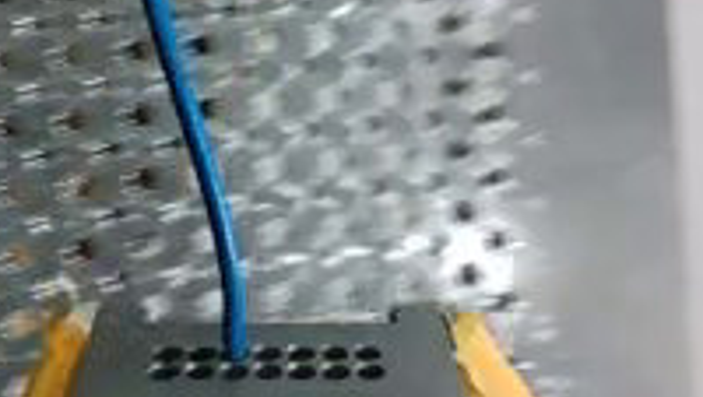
Prompt: Please tell me the depth of the spot at pixel column 293, row 163 as seen from the camera.
Response: 328 millimetres

Prompt: i need the depth for the spot at pixel column 202, row 317
Response: 322 millimetres

Prompt: How far back from the lens is the spot at pixel column 437, row 89?
Response: 337 millimetres

Prompt: Of the spot at pixel column 687, row 247 and the spot at pixel column 142, row 26, which lies nearer to the camera?
Response: the spot at pixel column 142, row 26

Prompt: Along the viewing direction, how far away is the spot at pixel column 550, row 374?
Response: 343 millimetres

Prompt: how far is the spot at pixel column 687, row 247 from the spot at pixel column 293, row 163 in real life
Response: 143 millimetres

Prompt: How much distance separates the camera from the spot at pixel column 581, row 381?
Response: 345 millimetres

